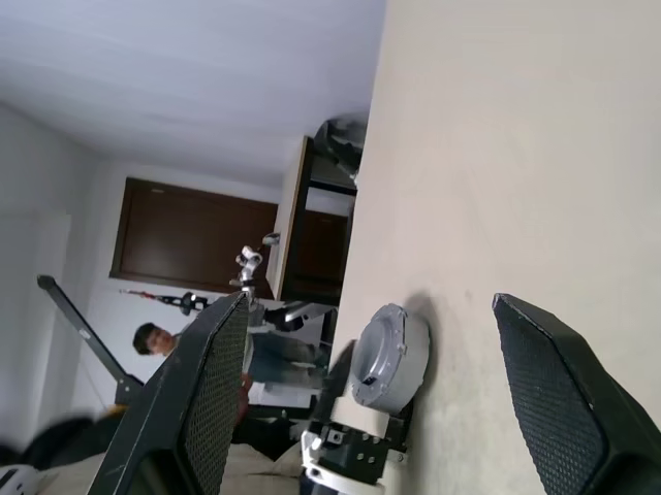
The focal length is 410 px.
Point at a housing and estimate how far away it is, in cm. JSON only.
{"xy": [389, 354], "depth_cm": 33.0}
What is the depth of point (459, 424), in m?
0.283
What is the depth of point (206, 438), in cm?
7.1
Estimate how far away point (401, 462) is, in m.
0.362
